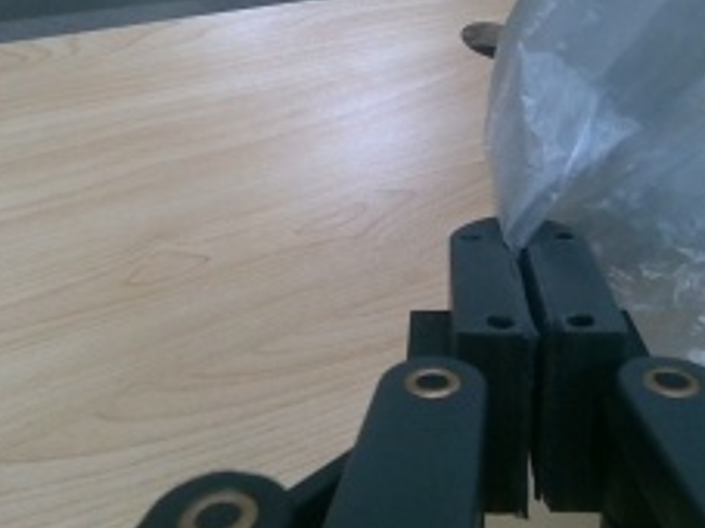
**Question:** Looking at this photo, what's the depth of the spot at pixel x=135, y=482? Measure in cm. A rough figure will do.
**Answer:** Roughly 22 centimeters.

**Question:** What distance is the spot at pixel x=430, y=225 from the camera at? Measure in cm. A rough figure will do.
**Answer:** Around 30 centimeters.

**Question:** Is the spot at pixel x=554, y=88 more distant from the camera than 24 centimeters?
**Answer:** No

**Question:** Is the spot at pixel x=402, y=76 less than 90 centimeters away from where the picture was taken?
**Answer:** Yes

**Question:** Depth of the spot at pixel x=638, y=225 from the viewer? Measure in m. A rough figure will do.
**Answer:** I'd say 0.10 meters.

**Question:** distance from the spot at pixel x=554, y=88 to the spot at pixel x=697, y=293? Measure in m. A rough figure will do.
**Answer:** About 0.04 meters.

